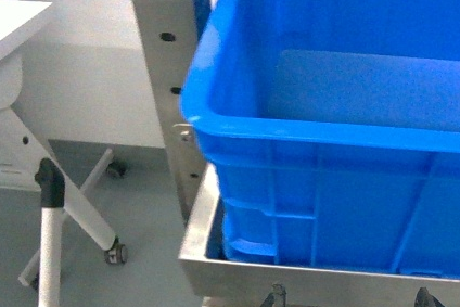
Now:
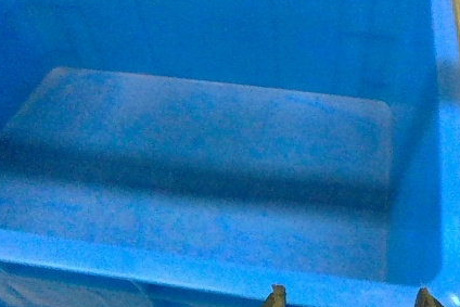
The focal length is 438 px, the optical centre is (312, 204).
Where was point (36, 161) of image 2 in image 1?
hidden
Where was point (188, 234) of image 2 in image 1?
hidden
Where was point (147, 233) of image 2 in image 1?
hidden
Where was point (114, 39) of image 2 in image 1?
[352, 21]
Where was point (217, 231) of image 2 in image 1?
out of view
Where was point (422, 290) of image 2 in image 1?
on the gripper
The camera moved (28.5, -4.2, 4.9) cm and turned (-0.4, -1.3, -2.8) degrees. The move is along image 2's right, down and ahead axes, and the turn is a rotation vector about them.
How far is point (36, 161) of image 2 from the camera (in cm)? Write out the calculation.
Match in image 1: hidden, so can't triangulate
Estimated depth ≈ 43.4 cm
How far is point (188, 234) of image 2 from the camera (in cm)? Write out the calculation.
Match in image 1: hidden, so can't triangulate
Estimated depth ≈ 38.9 cm
